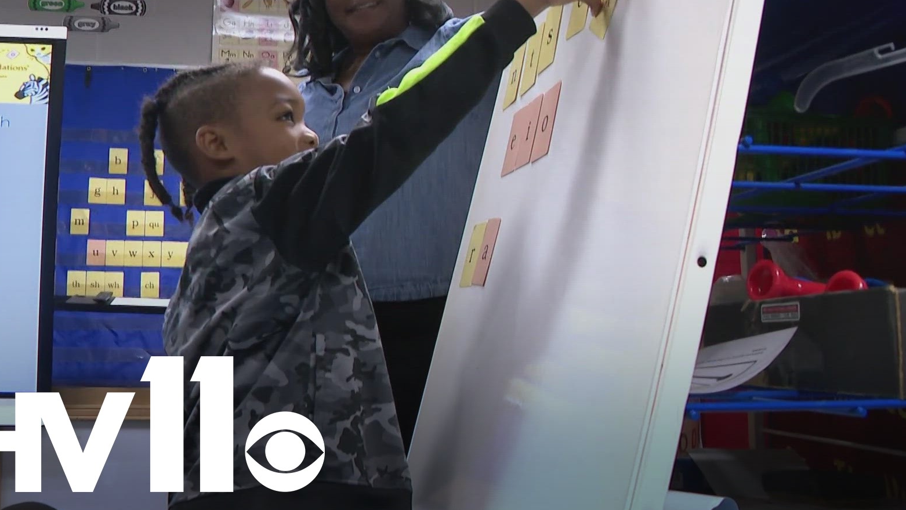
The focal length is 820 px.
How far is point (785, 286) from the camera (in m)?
0.77
